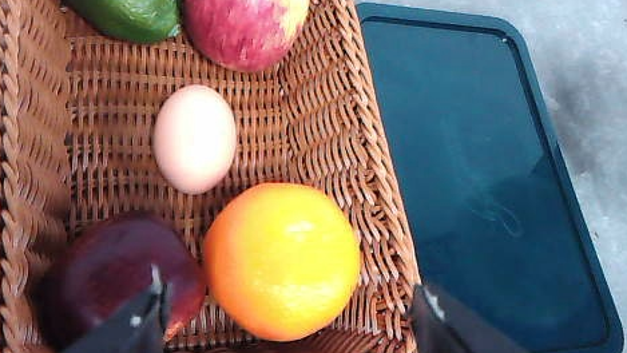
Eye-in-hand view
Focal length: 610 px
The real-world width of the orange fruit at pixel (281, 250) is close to 7.4 cm.
